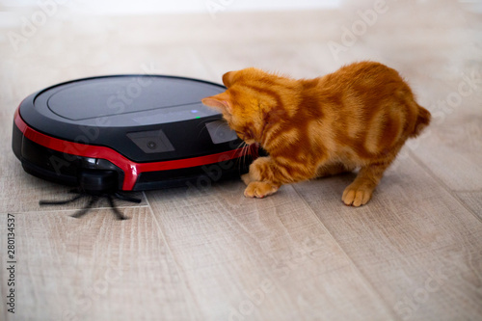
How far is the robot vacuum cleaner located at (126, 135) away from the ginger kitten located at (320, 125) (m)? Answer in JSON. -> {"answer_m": 0.261}
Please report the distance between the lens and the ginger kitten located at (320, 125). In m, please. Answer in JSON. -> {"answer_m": 1.107}
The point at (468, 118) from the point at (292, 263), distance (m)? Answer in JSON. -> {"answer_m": 0.575}
